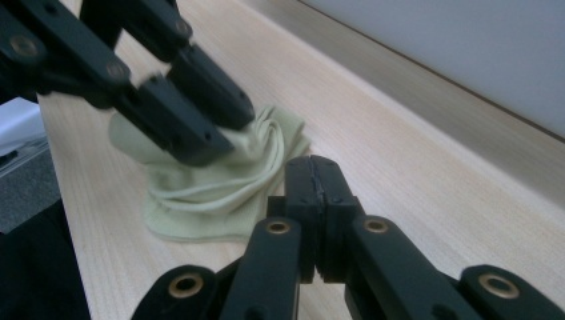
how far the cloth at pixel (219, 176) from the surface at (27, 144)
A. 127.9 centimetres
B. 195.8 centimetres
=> A
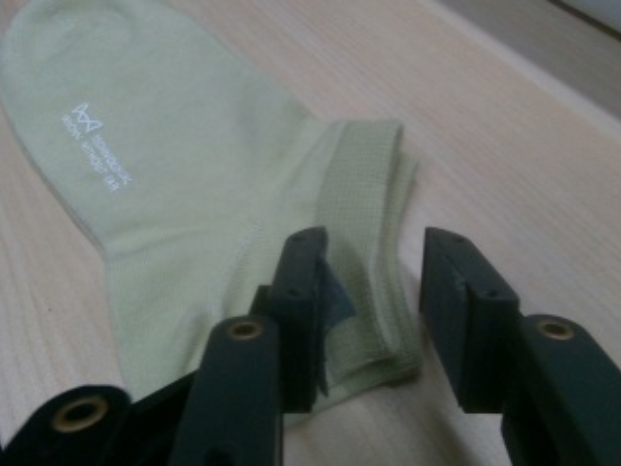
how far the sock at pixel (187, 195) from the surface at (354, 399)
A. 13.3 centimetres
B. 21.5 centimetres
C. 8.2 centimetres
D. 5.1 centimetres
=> C
